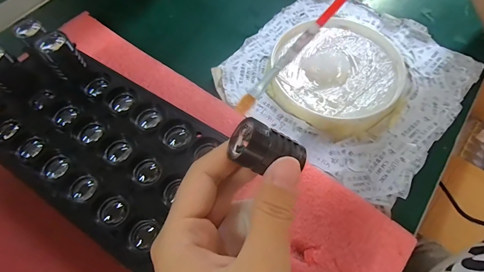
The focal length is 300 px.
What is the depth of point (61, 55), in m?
0.21
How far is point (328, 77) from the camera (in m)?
0.27
